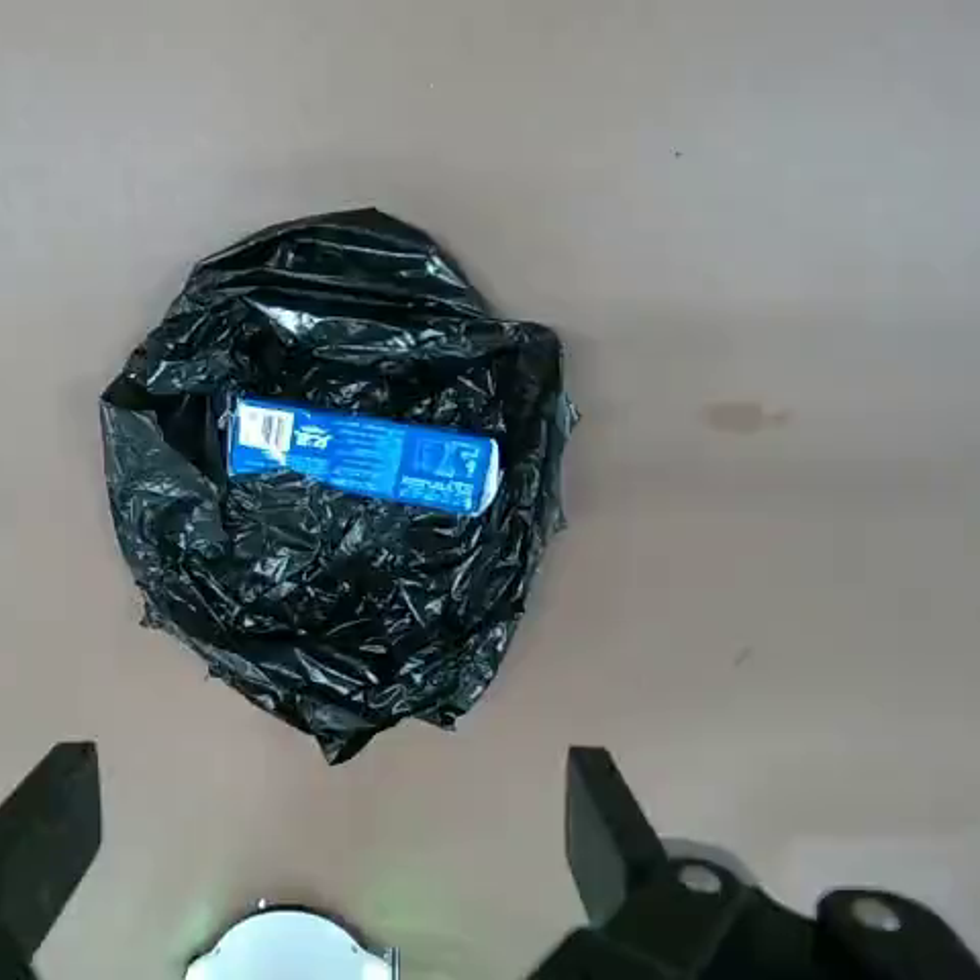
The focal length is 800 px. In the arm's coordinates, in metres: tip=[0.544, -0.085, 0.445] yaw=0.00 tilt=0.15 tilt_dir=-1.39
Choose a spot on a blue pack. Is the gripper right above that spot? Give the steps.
Blue pack: at (362, 452)
Going straight down, the gripper lands at: (360, 420)
Gap right in the picture ≈ 0.001 m
Gap up in the picture ≈ -0.021 m
Picture right, in the arm's axes = (cos(yaw), sin(yaw)) = (cos(0.00), sin(0.00)) = (1.000, 0.000)
Picture up, in the arm's axes = (-sin(yaw), cos(yaw)) = (0.000, 1.000)
Move = gap right × picture right + gap up × picture up = 0.001 × (1.000, 0.000) + (-0.021) × (0.000, 1.000) = (0.001, -0.021) m
Target = tip + move = (0.544, -0.085) + (0.001, -0.021) = (0.545, -0.106) m
Length of the move = √(0.001² + (-0.021)²) = 0.021 m
Lined up (within 0.02 m)? 0.021 ≥ 0.02, so no
